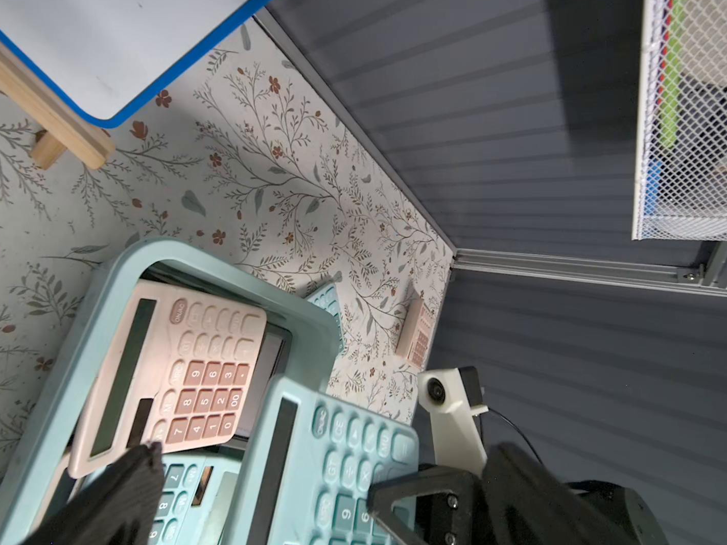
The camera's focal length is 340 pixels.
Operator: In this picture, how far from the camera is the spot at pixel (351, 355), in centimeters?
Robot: 59.6cm
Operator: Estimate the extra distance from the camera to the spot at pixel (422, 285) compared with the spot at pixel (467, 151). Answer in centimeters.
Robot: 20.5cm
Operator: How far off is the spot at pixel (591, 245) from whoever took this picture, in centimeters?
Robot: 72.5cm
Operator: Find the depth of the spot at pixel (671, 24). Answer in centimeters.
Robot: 21.5cm
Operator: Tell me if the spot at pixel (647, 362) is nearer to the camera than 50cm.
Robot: no
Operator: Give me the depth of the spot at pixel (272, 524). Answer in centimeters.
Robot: 17.9cm
